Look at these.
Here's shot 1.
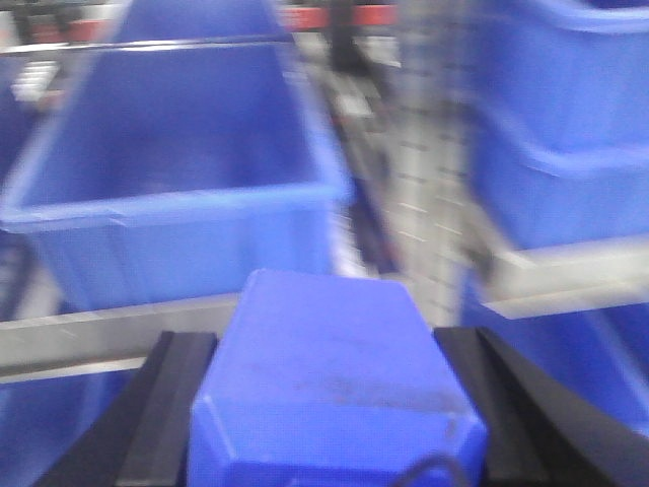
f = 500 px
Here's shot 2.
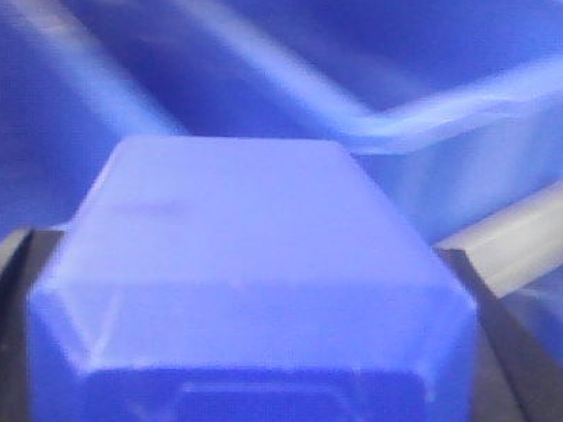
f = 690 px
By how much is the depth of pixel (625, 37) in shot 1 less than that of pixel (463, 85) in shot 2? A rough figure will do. 9 inches
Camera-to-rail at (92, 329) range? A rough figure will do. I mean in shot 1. ~24 inches
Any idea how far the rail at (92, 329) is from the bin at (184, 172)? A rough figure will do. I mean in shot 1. ~14 inches
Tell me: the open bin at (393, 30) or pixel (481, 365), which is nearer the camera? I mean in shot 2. pixel (481, 365)
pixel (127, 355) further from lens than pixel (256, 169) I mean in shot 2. no
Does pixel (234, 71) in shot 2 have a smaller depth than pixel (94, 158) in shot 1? yes
